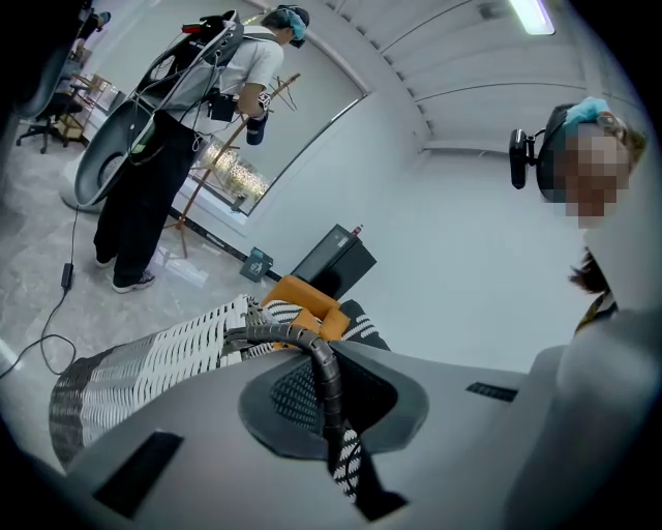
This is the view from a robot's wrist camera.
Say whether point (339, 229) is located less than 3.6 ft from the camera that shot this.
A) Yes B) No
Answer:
B) No
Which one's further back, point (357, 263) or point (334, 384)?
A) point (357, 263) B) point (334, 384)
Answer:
A) point (357, 263)
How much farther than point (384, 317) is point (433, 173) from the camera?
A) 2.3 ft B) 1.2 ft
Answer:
B) 1.2 ft
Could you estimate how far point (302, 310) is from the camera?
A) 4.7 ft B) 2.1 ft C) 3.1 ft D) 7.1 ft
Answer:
C) 3.1 ft
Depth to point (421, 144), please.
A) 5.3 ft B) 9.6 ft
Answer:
A) 5.3 ft
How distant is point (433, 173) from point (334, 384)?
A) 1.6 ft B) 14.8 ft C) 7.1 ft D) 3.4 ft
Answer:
C) 7.1 ft
